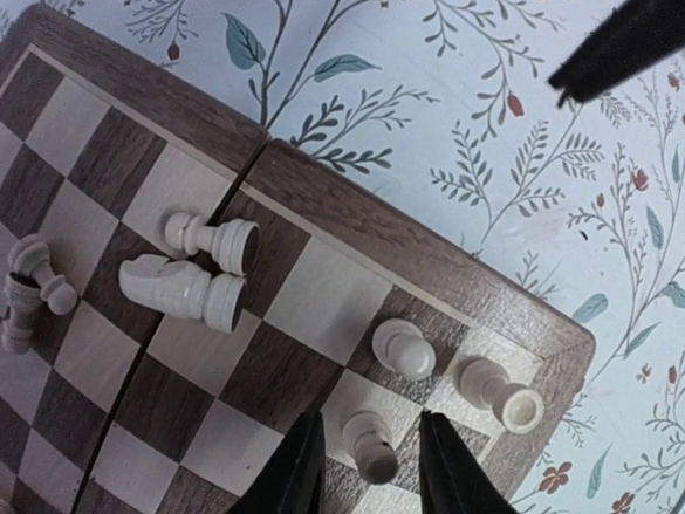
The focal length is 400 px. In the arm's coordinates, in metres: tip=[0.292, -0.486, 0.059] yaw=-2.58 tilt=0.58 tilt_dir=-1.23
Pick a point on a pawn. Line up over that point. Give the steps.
Pawn: at (402, 349)
Going straight down, the gripper lands at: (361, 399)
Offset right in the picture ≈ 0.007 m
Offset up in the picture ≈ 0.021 m
Picture right, in the arm's axes = (cos(yaw), sin(yaw)) = (cos(-2.58), sin(-2.58)) = (-0.846, -0.533)
Picture up, in the arm's axes = (-sin(yaw), cos(yaw)) = (0.533, -0.846)
Move = offset right × picture right + offset up × picture up = 0.007 × (-0.846, -0.533) + 0.021 × (0.533, -0.846) = (0.005, -0.021) m
New position = tip + move = (0.292, -0.486) + (0.005, -0.021) = (0.297, -0.507) m
Distance to move = √(0.005² + (-0.021)²) = 0.022 m
Lined up before moving (within 0.02 m)? 0.022 ≥ 0.02, so no
